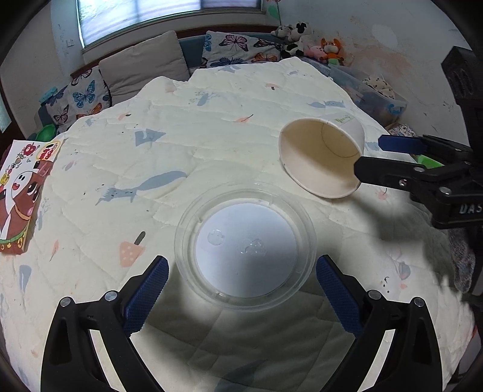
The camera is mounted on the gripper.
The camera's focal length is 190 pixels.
The plastic bowl @ (245, 246) lies at roughly 13.4 cm from the camera.
The point at (230, 350) lies at roughly 9.3 cm from the camera.
The point at (270, 251) lies at roughly 13.2 cm from the camera.
The point at (312, 285) lies at roughly 11.7 cm from the camera.
The point at (150, 268) lies at roughly 9.1 cm from the camera.
The point at (174, 256) lies at roughly 12.9 cm from the camera.
Judging by eye, the point at (247, 173) is 17.3 cm from the camera.
